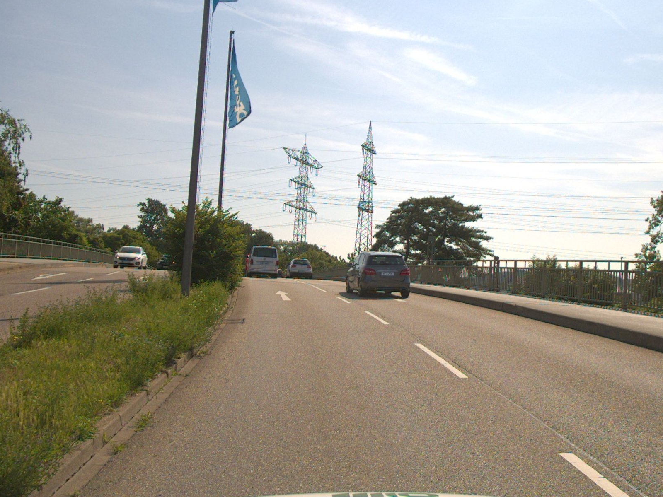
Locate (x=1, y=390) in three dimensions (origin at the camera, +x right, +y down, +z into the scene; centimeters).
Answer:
(-289, 119, 596)

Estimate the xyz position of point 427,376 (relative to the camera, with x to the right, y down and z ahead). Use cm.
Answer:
(118, 150, 819)

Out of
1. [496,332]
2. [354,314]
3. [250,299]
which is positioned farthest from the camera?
[250,299]

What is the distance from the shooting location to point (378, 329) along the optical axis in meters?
13.3

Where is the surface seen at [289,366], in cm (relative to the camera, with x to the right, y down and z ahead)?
(-56, 151, 899)

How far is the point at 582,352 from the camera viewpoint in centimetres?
1017

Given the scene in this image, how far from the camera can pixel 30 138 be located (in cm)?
3472

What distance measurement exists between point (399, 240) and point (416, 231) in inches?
188

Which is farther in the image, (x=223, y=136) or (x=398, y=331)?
(x=223, y=136)

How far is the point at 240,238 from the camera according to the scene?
2227 centimetres

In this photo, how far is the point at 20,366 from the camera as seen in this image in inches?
271

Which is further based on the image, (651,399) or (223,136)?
(223,136)

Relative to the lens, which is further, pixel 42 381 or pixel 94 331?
pixel 94 331

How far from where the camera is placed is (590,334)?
40.2 feet

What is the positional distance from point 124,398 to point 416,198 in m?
58.4

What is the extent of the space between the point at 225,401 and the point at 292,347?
3.83m

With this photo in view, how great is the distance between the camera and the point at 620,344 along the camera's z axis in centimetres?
1106

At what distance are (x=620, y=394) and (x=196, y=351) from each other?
5603 millimetres

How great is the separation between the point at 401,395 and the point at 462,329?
613cm

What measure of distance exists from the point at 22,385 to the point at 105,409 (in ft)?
3.34

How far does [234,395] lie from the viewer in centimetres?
719

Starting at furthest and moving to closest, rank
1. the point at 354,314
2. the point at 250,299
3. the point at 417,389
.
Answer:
the point at 250,299, the point at 354,314, the point at 417,389

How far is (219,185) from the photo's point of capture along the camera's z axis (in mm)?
32076
